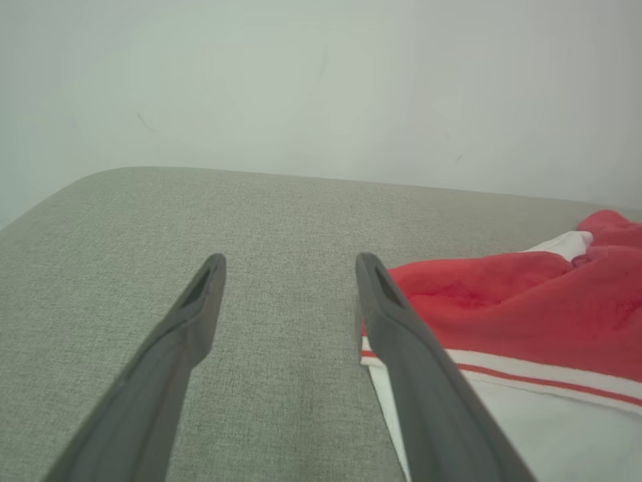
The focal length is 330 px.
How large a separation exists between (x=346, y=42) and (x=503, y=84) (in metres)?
0.265

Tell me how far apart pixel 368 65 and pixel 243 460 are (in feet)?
1.834

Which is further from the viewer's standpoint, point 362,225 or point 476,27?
point 476,27

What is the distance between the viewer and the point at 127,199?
339 mm

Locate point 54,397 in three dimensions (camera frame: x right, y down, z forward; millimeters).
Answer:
(-146, 86, 155)

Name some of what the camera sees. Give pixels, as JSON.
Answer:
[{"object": "garment", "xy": [534, 307]}]

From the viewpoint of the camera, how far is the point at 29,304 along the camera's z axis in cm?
20.2

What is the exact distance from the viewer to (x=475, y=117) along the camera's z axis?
0.580 metres

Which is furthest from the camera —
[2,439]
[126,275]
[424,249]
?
[424,249]

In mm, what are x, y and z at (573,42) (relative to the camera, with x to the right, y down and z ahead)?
(392, -308, 530)

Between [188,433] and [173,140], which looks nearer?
[188,433]

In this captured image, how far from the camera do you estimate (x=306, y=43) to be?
20.22 inches

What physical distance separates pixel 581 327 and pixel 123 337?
0.913 feet

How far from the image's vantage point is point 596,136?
60.2cm

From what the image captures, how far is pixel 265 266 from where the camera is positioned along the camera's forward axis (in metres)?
0.258

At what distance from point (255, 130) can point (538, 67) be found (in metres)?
0.472

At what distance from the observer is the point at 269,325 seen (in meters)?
0.210

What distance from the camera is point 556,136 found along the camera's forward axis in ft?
1.973
